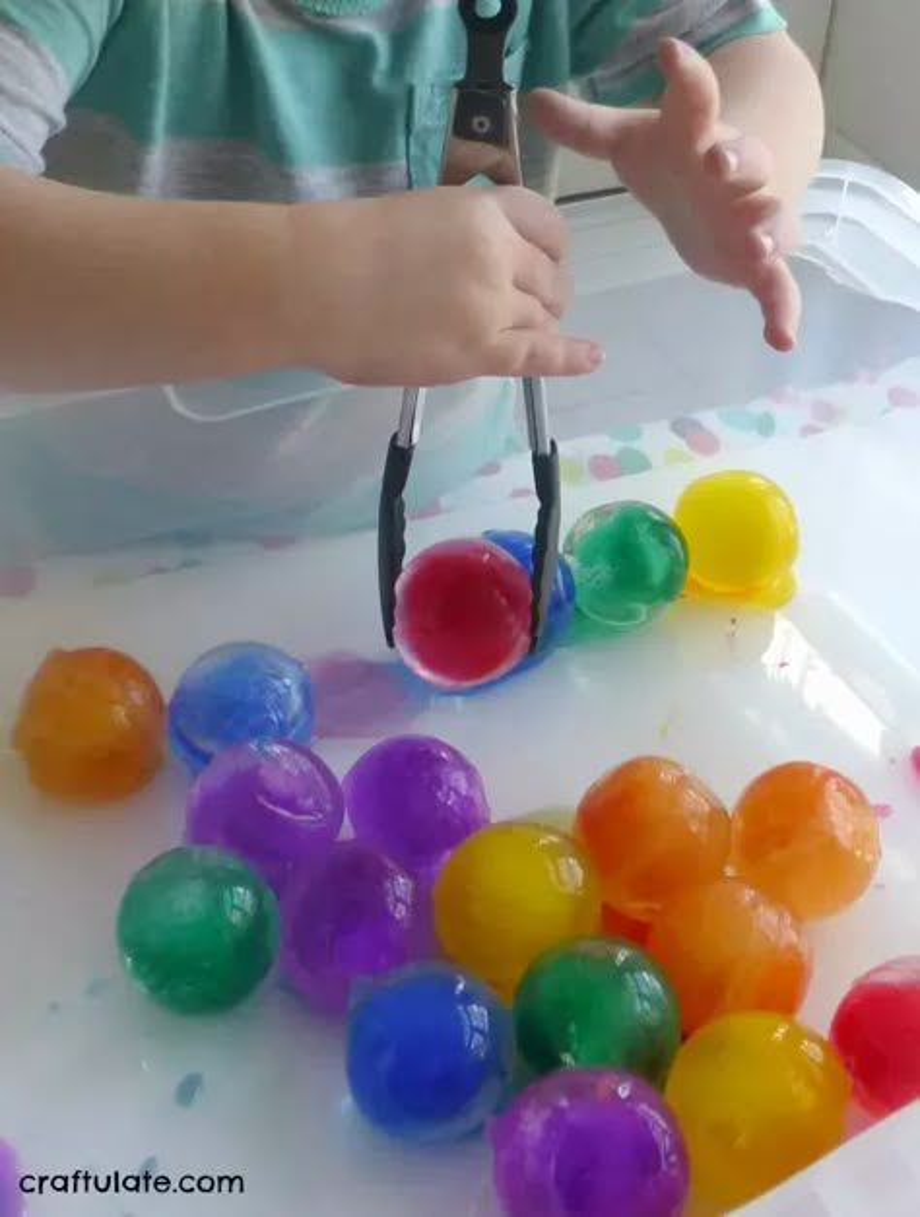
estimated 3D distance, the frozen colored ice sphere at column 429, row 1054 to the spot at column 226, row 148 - 0.33 meters
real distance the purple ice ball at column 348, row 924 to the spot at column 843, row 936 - 0.15 meters
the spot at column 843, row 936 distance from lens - 0.74 meters
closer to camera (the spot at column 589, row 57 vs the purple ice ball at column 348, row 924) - the purple ice ball at column 348, row 924
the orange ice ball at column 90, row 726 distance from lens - 0.75 meters
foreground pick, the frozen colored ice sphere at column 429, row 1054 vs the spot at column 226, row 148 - the frozen colored ice sphere at column 429, row 1054
